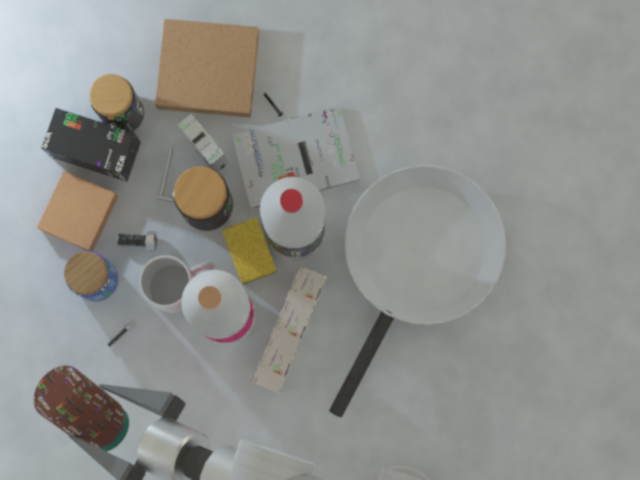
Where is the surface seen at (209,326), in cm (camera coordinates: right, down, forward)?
(-14.7, 11.5, 182.2)

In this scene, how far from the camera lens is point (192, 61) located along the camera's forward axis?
82.45 inches

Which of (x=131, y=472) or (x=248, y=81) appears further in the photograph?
(x=248, y=81)

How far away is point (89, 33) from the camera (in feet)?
6.997

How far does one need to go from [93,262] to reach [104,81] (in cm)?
26.3

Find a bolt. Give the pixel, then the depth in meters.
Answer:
(139,240), 2.066 meters

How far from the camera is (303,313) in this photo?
2038 millimetres

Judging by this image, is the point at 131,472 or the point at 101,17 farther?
the point at 101,17

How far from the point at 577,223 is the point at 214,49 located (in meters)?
0.614

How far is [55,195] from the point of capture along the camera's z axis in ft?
6.779

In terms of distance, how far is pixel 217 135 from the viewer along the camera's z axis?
83.13 inches

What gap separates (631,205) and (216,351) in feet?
2.197

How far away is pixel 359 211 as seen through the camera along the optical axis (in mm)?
2062

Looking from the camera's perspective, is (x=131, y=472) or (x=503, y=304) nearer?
(x=131, y=472)

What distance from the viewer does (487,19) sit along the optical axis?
2.134 meters

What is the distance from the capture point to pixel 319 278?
2.045 m

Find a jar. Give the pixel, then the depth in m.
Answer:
(81, 408), 1.725 m

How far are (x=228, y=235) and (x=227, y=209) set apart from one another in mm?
55

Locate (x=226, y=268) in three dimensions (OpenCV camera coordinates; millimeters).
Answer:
(-142, 43, 2085)
